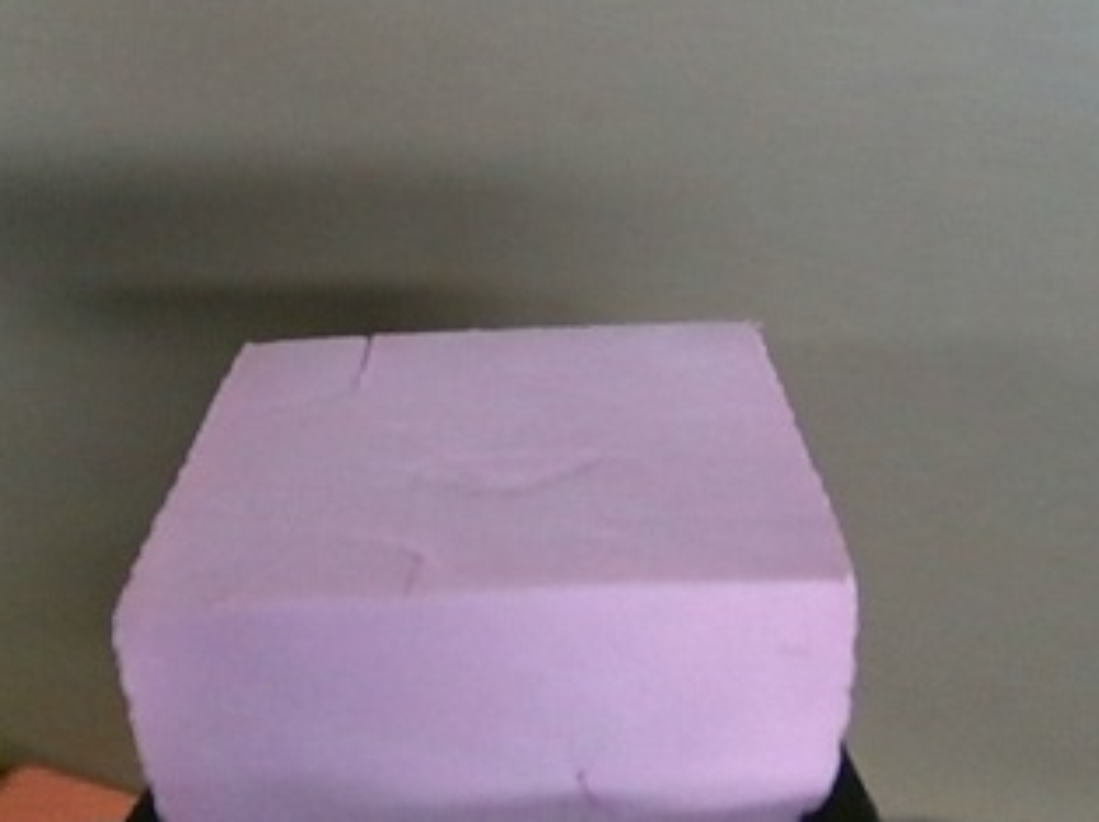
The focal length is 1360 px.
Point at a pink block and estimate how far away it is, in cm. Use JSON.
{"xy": [484, 617], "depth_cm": 11.4}
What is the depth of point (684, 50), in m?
0.267
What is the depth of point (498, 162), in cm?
27.3
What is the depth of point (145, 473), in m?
0.289
